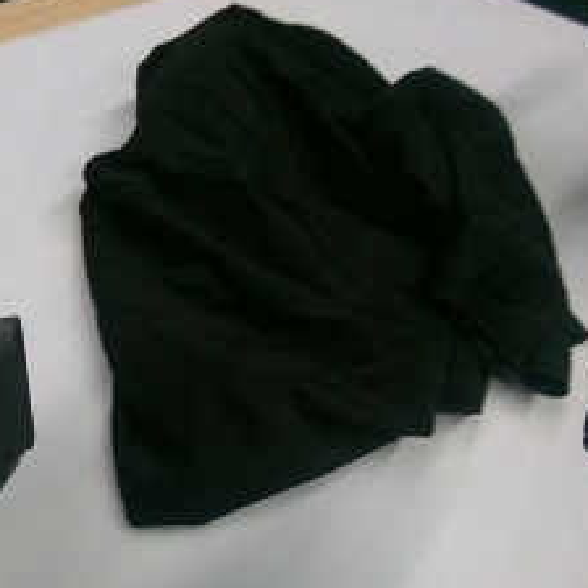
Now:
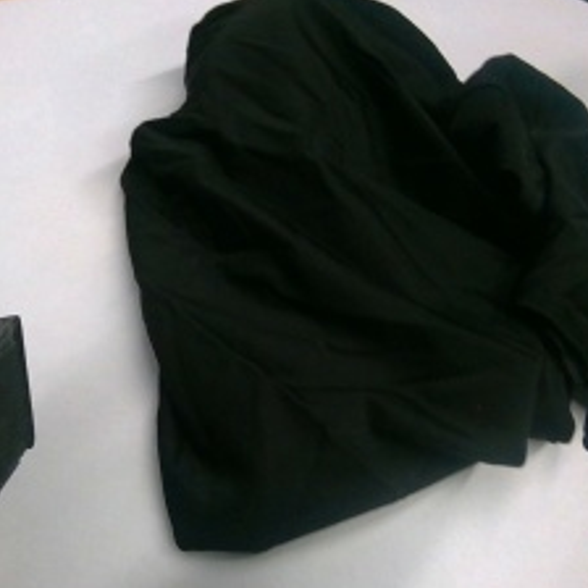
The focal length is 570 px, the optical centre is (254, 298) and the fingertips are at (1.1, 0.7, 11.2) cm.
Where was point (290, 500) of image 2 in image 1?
[226, 477]
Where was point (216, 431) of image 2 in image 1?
[161, 423]
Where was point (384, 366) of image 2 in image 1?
[310, 357]
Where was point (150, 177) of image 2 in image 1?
[102, 204]
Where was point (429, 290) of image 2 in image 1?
[349, 287]
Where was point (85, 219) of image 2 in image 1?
[48, 246]
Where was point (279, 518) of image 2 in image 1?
[218, 494]
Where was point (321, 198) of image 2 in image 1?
[249, 213]
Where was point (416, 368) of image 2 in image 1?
[336, 357]
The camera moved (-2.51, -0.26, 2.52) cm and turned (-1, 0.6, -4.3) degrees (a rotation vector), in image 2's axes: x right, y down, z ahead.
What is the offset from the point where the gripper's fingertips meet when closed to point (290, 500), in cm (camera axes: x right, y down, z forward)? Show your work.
Same point in image 1: (226, 477)
Lens distortion: small
Corrected for the turn = (226, 477) rotated by (1, -0.6, 4.3) degrees = (207, 463)
Shift in x = 207 - 290 = -83 px
Pixels from centre = 207 - 254 = -47 px
Depth = (focal length * move right - pixels from centre * move ahead) / shift = (570 * (-2.51) - (-47) * 2.52) / (-83) = (-1430.7 - (-118.44)) / (-83) = -1312.26 / (-83) = 15.8 cm
Right of the camera = (x - centre x) * depth / focal length = (290 - 254) * 15.8 / 570 = 1.0 cm
Down from the camera = (y - centre y) * depth / focal length = (500 - 298) * 15.8 / 570 = 5.6 cm
Offset = (right, down, depth) - fingertips = (1.0, 5.6, 15.8) - (1.1, 0.7, 11.2) = (-0.1, 4.9, 4.6) cm
Would the fingertips close on that exact spot? no
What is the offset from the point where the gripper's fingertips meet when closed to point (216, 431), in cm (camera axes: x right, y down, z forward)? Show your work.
Same point in image 1: (161, 423)
Lens distortion: small
Corrected for the turn = (161, 423) rotated by (1, -0.6, 4.3) degrees = (146, 405)
Shift in x = 146 - 216 = -70 px
Pixels from centre = 146 - 254 = -108 px
Depth = (focal length * move right - pixels from centre * move ahead) / shift = (570 * (-2.51) - (-108) * 2.52) / (-70) = (-1430.7 - (-272.16)) / (-70) = -1158.54 / (-70) = 16.6 cm
Right of the camera = (x - centre x) * depth / focal length = (216 - 254) * 16.6 / 570 = -1.1 cm
Down from the camera = (y - centre y) * depth / focal length = (431 - 298) * 16.6 / 570 = 3.9 cm
Offset = (right, down, depth) - fingertips = (-1.1, 3.9, 16.6) - (1.1, 0.7, 11.2) = (-2.2, 3.2, 5.4) cm
Would the fingertips close on that exact spot? no
